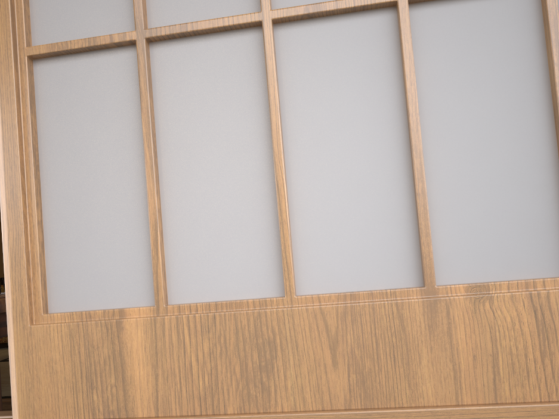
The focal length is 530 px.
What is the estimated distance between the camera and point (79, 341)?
530 millimetres

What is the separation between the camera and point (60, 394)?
53 cm

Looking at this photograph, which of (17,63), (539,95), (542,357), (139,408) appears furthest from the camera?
(539,95)

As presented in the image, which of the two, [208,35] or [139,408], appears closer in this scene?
[139,408]

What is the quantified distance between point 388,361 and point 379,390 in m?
0.03

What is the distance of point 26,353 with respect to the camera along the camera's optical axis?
0.54m

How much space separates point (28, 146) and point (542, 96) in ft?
11.0

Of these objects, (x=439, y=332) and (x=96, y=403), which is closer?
(x=439, y=332)

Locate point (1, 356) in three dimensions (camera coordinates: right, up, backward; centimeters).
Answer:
(-195, -103, -364)

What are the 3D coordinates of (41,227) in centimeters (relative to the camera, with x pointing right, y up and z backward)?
(-25, -2, -56)

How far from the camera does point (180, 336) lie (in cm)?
52

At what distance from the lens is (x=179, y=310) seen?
1.73ft

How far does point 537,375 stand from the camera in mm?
469

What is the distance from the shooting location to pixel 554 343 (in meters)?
0.47

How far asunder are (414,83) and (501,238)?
3362mm

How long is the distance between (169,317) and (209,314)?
0.04 metres

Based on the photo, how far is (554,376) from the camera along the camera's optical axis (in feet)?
1.53

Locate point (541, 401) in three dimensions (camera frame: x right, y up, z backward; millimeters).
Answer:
(232, -171, -467)

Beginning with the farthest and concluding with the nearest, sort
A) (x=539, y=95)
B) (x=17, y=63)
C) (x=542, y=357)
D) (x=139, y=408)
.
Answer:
(x=539, y=95), (x=17, y=63), (x=139, y=408), (x=542, y=357)

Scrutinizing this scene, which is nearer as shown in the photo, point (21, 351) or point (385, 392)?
point (385, 392)

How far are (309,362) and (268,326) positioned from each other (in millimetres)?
51

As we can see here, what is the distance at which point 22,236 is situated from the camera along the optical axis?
0.55 m

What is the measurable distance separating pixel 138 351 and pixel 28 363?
120 millimetres
